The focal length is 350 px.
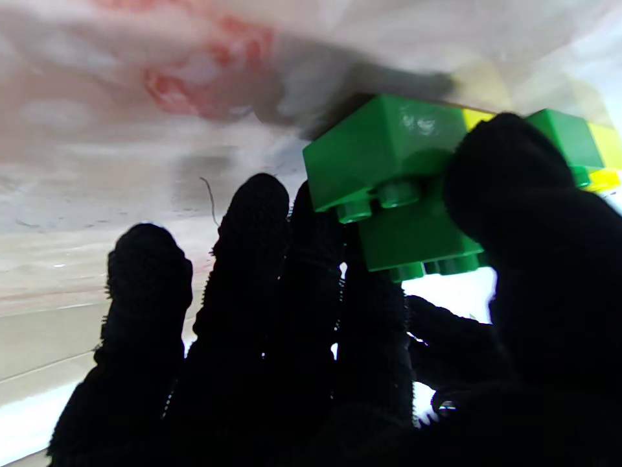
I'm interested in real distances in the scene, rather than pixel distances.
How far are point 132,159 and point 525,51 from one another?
0.325 ft

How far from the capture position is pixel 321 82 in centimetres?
7.8

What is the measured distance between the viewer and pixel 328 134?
9.4cm

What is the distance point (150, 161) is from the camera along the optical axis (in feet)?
0.313

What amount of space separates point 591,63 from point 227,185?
0.108 m

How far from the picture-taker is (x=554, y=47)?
3.30 inches

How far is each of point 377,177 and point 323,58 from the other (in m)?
0.028

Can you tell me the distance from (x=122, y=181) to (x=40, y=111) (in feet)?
0.128

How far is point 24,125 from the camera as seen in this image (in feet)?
0.226

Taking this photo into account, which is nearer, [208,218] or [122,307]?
[122,307]

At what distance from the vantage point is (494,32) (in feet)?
0.242

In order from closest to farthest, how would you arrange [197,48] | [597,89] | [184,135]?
[197,48]
[184,135]
[597,89]

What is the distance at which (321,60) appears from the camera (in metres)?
0.071

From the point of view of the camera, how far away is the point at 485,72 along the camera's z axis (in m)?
0.088

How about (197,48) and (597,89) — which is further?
(597,89)

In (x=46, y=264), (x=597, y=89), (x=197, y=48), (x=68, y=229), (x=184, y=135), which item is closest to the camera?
(x=197, y=48)

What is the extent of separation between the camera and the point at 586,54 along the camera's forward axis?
89 mm

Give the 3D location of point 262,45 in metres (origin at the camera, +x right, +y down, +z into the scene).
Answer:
(-0.009, -0.034, 0.063)

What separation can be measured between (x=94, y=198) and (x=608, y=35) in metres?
0.146

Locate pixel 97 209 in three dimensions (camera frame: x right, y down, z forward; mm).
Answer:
(-77, -9, 121)

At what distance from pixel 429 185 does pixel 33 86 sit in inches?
3.32

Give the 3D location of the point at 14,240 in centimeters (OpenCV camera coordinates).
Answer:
(-12.1, 0.3, 13.5)

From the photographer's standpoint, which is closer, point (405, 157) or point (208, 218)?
point (405, 157)
